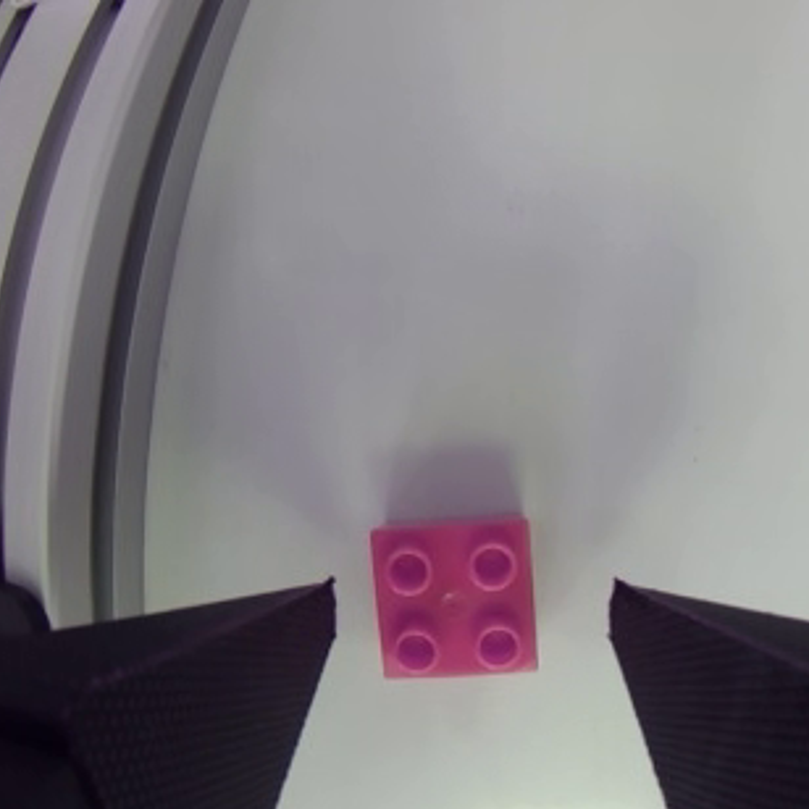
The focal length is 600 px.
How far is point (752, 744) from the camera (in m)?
0.062
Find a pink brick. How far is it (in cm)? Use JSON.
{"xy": [455, 602], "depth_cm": 11.4}
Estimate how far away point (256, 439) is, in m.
0.136
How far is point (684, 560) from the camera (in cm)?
13.4
